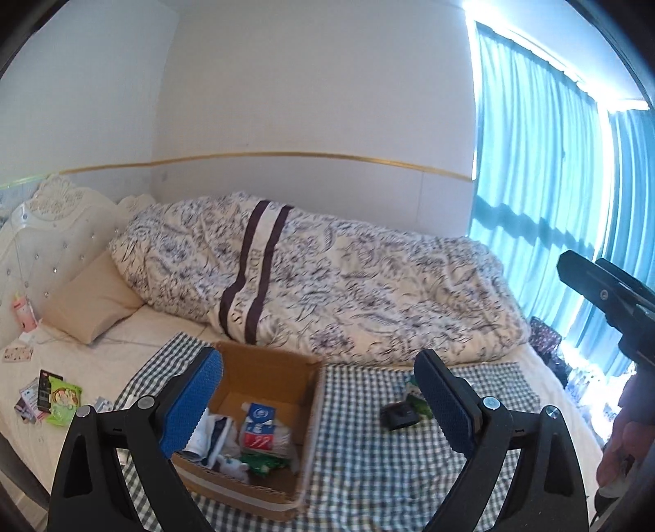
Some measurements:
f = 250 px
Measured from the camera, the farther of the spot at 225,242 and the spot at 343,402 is the spot at 225,242.
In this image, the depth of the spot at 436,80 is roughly 96 cm.
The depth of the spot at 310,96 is 112 cm.
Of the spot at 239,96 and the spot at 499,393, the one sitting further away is the spot at 239,96.
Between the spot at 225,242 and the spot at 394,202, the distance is 89 cm.
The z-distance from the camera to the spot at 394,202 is 127 cm.
